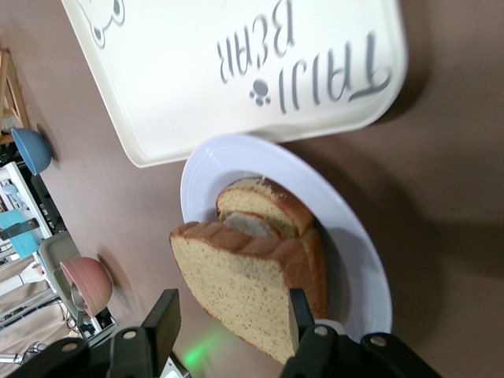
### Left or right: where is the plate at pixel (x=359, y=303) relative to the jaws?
Right

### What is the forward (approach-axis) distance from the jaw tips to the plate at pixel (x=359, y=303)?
About 0.033 metres

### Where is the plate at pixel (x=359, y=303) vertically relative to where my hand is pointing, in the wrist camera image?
0.019 metres down

